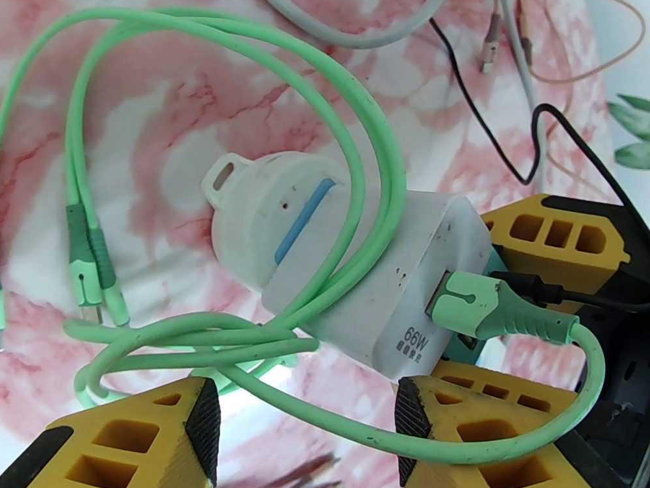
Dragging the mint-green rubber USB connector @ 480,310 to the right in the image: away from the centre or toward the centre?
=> away from the centre
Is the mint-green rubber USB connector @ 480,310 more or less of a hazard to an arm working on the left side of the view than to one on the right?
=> less
